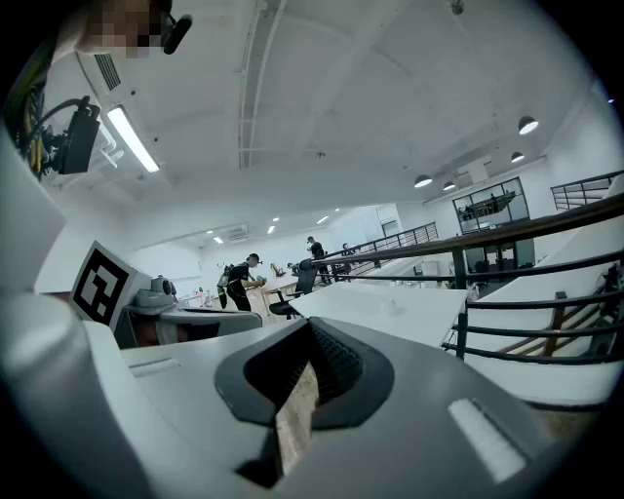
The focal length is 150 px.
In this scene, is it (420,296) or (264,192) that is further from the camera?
(264,192)

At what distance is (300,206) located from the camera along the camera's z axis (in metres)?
3.324

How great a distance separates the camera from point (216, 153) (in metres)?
2.166

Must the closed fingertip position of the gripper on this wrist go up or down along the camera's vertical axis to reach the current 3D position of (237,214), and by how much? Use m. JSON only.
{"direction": "up", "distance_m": 0.725}

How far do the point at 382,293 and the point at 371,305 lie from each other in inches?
6.41

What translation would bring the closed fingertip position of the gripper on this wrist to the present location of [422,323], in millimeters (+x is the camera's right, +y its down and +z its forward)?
(448, 246, 353)

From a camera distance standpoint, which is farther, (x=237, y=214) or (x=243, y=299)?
(x=237, y=214)

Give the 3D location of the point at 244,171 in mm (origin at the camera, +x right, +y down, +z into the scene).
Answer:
(-1402, -1616, 2772)

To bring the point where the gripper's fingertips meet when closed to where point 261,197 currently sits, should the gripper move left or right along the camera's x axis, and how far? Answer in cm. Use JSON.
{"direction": "left", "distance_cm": 103.5}

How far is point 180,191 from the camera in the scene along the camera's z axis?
2.339 metres

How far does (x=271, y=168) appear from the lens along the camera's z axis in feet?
9.699

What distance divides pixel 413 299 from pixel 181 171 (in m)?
3.859

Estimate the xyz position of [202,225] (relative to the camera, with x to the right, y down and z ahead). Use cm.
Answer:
(-219.8, -43.9, 259.6)

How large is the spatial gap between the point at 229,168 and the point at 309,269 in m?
2.620

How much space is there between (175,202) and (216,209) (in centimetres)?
91.8

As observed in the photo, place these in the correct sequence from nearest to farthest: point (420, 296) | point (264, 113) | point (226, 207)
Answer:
point (420, 296) < point (264, 113) < point (226, 207)

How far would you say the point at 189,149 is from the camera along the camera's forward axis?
6.064 ft

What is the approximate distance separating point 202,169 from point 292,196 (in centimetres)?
198.7

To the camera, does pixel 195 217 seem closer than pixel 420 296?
No

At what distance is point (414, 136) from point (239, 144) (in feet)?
13.094

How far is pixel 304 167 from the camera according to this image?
10.458ft

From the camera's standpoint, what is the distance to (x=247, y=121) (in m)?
1.790

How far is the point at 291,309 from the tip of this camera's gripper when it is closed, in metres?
2.027

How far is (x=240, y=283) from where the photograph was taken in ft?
7.783

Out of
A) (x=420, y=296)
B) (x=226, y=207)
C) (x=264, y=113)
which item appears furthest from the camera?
(x=226, y=207)

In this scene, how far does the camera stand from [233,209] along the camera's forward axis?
2804mm

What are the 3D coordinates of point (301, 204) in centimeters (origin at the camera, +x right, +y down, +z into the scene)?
(-20.1, -99.5, 332.2)
